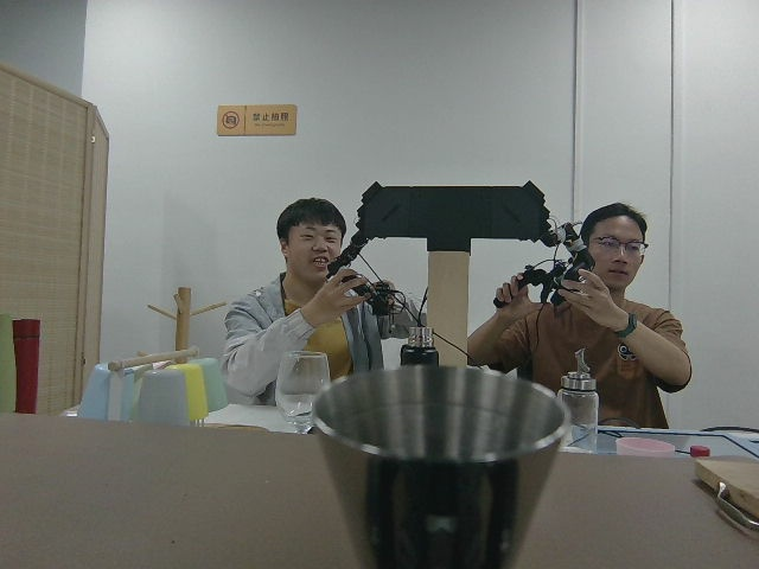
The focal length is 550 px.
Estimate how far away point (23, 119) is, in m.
1.674
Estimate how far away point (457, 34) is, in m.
2.640
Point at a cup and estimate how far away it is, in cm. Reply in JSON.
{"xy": [463, 485], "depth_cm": 20.9}
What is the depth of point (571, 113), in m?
2.574
